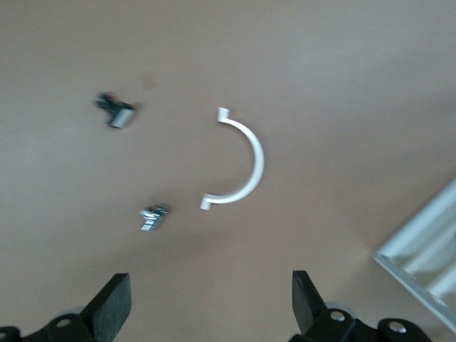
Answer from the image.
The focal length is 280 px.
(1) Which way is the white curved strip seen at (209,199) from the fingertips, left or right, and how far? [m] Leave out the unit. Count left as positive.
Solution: 0.029
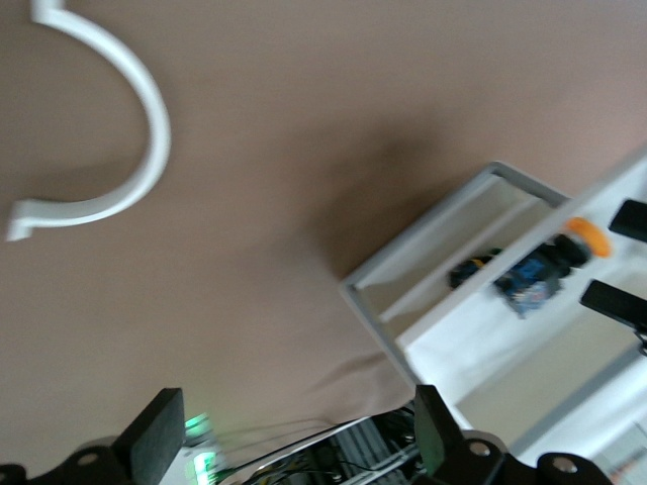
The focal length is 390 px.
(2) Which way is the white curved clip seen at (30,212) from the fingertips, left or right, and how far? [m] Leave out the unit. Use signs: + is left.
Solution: 0.230
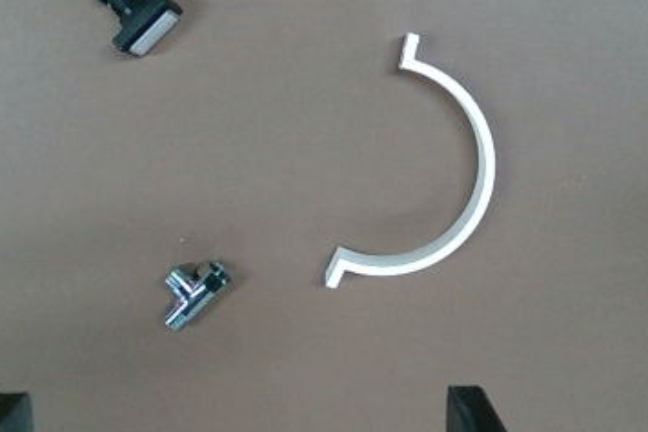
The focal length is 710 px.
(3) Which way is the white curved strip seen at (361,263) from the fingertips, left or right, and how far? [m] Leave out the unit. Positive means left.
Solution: -0.064
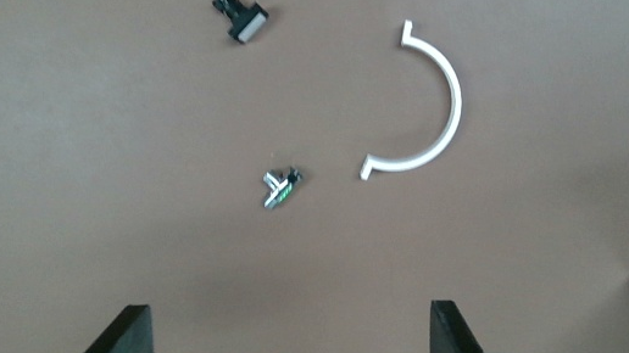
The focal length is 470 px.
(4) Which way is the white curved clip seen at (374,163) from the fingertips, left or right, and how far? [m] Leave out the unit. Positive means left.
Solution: -0.072
